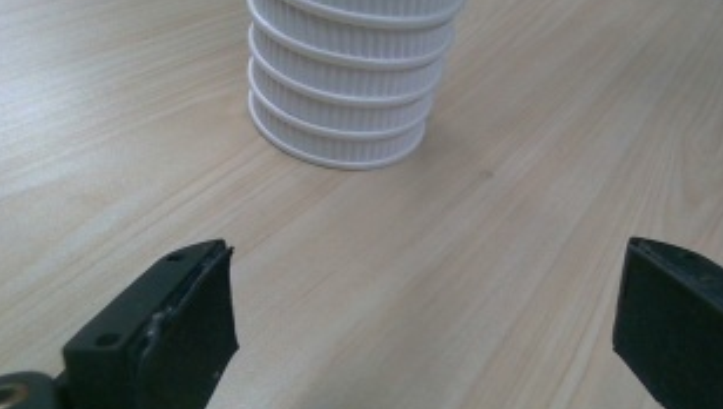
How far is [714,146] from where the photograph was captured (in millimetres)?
271

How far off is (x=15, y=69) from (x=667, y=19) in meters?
0.435

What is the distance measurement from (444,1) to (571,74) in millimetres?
162

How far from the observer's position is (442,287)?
0.558ft

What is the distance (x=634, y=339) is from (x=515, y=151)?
157 millimetres

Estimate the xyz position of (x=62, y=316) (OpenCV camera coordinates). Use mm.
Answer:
(-83, 31, 141)

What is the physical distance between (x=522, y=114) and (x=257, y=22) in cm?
14.2

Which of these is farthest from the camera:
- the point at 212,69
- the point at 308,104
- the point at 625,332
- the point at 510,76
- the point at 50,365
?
the point at 510,76

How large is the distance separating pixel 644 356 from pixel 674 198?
0.585 feet

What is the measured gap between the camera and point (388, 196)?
19.7cm

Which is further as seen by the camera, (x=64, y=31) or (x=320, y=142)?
(x=64, y=31)

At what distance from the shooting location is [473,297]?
16.9 cm

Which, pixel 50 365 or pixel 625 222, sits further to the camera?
pixel 625 222

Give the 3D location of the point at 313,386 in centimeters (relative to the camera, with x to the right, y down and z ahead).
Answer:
(-1.3, 5.0, 13.8)

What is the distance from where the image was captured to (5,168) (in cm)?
17.6

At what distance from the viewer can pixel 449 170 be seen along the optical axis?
0.707 feet

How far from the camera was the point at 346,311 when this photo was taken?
6.17 inches

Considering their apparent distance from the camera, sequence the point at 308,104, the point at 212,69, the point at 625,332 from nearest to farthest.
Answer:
the point at 625,332 → the point at 308,104 → the point at 212,69

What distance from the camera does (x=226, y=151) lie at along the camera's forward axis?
7.88 inches

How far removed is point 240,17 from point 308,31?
0.418ft

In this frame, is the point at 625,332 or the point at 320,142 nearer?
the point at 625,332

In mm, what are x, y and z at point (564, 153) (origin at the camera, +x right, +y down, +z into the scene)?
(96, -24, 239)

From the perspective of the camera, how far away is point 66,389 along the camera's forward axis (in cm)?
6.5
